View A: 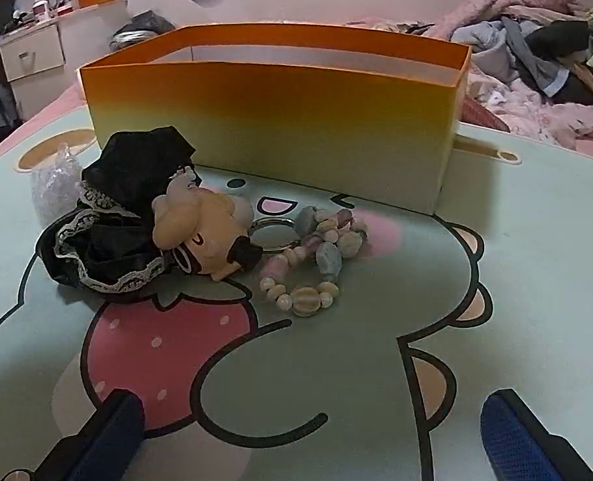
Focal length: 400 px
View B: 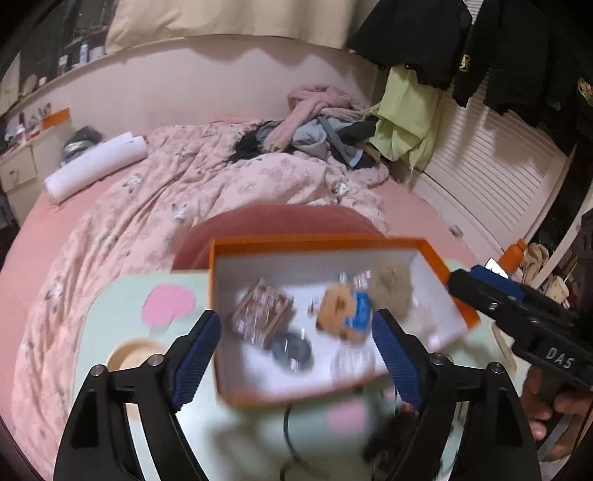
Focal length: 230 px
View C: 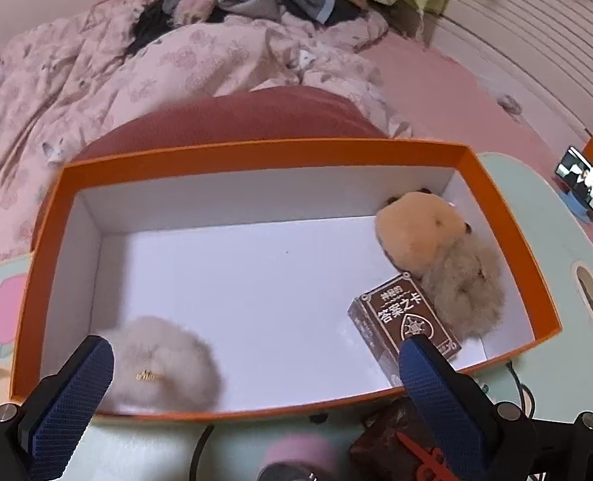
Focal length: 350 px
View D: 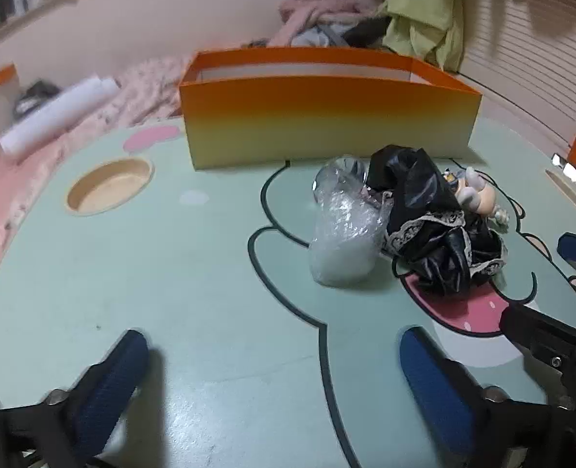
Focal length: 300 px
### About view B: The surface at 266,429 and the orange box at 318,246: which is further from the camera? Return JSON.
{"value": "orange box at 318,246"}

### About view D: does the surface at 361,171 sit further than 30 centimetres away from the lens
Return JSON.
{"value": false}

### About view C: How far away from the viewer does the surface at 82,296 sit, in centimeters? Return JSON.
{"value_cm": 16.5}

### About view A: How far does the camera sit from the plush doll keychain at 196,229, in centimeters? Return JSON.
{"value_cm": 14.7}

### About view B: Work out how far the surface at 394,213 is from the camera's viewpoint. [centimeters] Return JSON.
{"value_cm": 76.5}

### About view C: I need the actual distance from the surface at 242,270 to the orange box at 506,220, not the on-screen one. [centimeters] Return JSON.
{"value_cm": 15.7}

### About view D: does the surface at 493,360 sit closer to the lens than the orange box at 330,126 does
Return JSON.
{"value": true}

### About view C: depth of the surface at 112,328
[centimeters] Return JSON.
{"value_cm": 17.0}

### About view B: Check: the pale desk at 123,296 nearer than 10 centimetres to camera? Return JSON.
{"value": false}

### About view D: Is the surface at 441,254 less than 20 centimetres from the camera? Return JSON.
{"value": true}

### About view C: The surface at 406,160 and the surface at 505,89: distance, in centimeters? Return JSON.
{"value_cm": 78.3}

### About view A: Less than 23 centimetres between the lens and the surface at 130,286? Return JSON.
{"value": true}

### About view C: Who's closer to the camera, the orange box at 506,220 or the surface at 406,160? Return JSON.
{"value": "orange box at 506,220"}

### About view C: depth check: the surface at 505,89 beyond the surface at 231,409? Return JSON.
{"value": true}

